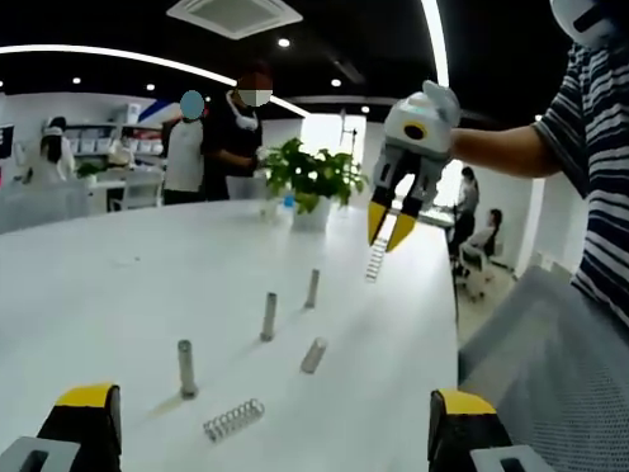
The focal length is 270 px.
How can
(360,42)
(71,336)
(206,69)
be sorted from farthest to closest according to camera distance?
(206,69)
(360,42)
(71,336)

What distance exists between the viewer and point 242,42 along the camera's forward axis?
3.099 meters

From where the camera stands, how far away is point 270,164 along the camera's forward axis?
1029mm

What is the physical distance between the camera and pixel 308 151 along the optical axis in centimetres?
99.0

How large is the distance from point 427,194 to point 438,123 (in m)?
0.083

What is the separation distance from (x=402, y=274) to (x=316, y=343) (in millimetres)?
401

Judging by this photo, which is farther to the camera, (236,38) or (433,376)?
(236,38)

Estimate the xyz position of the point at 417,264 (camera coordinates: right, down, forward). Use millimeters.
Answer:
(309, 77, 757)

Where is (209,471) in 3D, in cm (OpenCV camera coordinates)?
(-6.7, 16.0, 12.0)

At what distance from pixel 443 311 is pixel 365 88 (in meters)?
4.941

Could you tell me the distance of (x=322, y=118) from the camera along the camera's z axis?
5.436 metres

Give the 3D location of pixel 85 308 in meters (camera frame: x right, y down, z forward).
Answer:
(-0.311, 0.092, 0.260)

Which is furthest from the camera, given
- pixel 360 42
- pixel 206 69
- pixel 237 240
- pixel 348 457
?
pixel 206 69

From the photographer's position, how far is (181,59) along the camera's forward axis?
337.0 centimetres

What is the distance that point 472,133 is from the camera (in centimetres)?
33.2

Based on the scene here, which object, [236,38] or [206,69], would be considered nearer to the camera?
[236,38]

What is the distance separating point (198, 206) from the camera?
1259mm

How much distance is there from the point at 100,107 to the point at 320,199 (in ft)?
16.655

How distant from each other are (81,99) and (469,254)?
20.907 feet

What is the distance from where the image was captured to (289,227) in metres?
0.974

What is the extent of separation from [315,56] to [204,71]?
1772 mm

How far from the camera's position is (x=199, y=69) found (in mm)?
3493

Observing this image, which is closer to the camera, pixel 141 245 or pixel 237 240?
pixel 141 245
